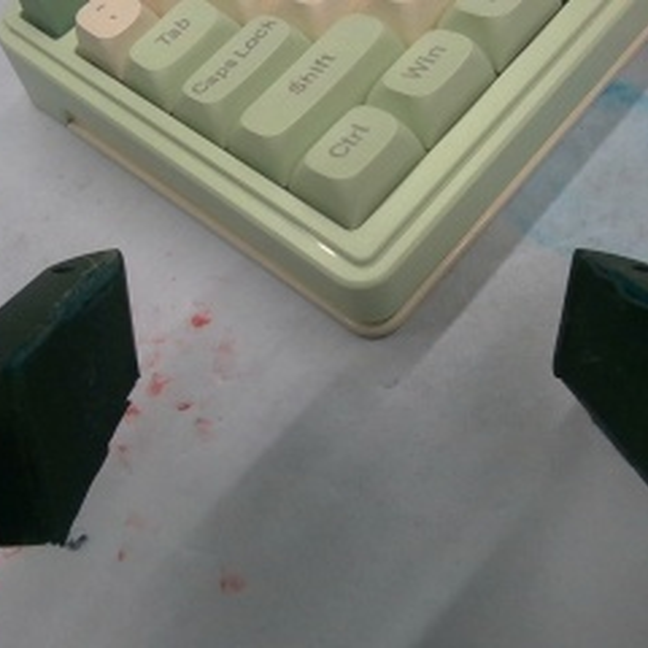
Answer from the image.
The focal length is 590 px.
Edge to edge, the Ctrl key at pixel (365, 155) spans 0.022 m.
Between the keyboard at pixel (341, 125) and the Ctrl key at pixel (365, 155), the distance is 0.010 m.
